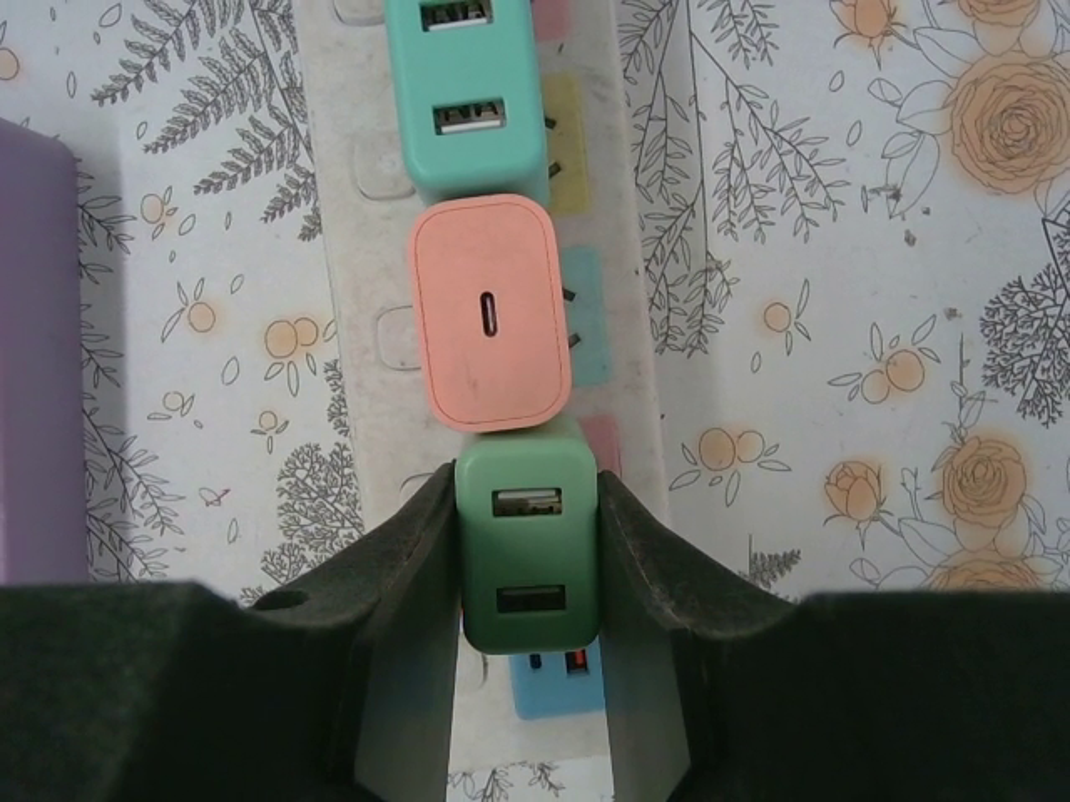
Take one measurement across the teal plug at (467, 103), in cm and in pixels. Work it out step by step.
Actual span ≈ 2.5 cm
Edges: (398, 110), (540, 96)
Span in pixels = √((540 - 398)² + (110 - 96)²) = 143 px
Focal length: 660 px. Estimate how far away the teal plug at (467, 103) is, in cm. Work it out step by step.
Depth = focal length · actual span / span in pixels = 660 · 2.5 / 143 = 11.5 cm
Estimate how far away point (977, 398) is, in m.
0.197
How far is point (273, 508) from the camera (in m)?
0.197
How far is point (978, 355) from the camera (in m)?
0.196
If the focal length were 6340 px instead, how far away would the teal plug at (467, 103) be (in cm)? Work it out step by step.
Depth = focal length · actual span / span in pixels = 6340 · 2.5 / 143 = 110.8 cm
